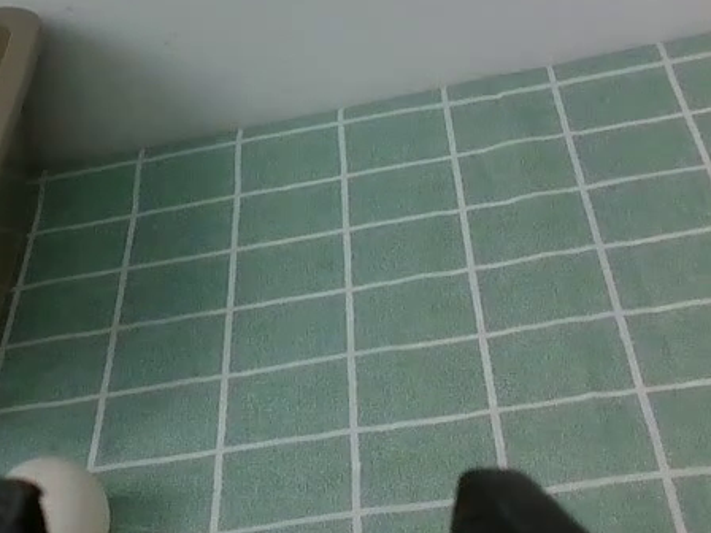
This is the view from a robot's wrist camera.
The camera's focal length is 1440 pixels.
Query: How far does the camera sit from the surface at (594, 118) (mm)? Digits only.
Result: 625
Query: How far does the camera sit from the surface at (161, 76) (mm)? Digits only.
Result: 661
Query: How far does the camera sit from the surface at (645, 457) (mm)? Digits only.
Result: 466
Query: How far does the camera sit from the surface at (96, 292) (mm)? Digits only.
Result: 595
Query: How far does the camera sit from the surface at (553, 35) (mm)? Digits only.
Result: 659
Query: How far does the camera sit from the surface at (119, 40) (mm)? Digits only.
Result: 648
